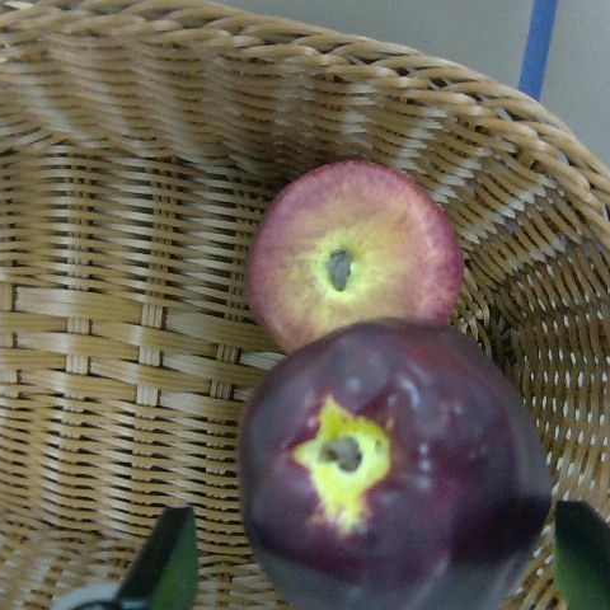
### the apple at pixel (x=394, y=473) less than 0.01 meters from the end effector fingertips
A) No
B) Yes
A

